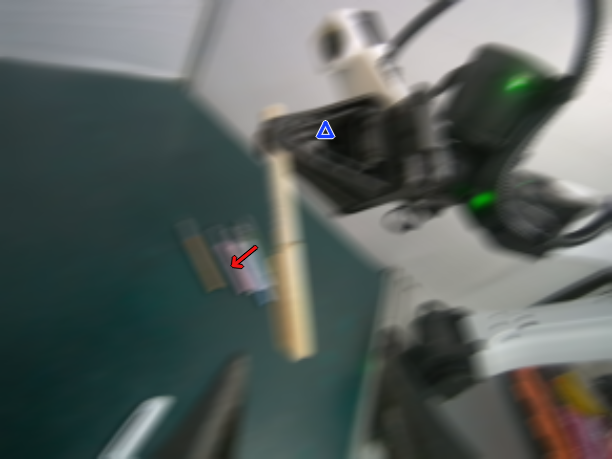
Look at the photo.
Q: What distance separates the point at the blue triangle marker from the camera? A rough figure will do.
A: 17 cm
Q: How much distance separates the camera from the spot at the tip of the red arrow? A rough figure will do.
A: 38 cm
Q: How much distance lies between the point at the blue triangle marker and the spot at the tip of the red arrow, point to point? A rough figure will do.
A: 27 cm
